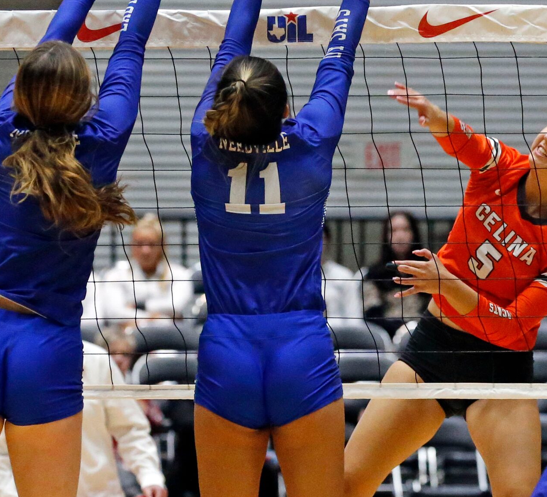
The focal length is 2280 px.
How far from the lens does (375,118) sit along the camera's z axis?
2029cm

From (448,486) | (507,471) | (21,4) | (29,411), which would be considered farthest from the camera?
(21,4)

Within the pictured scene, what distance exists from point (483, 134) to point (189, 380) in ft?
9.73

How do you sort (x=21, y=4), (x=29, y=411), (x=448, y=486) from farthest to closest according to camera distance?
1. (x=21, y=4)
2. (x=448, y=486)
3. (x=29, y=411)

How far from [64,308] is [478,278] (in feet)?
7.17

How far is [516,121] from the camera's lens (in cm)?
2033

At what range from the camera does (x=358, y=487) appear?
27.5 feet

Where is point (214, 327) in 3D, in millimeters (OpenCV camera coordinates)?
(-185, 247, 7107)

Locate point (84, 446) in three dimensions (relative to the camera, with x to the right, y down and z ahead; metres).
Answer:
(-0.92, 0.96, 11.07)

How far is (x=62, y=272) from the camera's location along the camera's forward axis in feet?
22.6

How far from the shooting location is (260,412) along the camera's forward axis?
22.9 feet

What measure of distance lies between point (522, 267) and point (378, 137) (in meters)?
11.7

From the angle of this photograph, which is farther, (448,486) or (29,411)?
(448,486)

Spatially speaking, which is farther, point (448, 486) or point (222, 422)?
point (448, 486)

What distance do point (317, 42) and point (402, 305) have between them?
4094mm

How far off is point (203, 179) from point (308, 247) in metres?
0.40

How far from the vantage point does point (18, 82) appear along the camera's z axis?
6.66 m

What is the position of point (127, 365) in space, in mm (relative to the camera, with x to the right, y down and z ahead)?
(-857, 691, 13395)

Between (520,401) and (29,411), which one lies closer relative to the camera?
(29,411)

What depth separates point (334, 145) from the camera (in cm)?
727

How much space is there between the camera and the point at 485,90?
20.4 metres

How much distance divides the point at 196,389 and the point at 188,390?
3.62ft

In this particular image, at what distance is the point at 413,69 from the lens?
2012cm
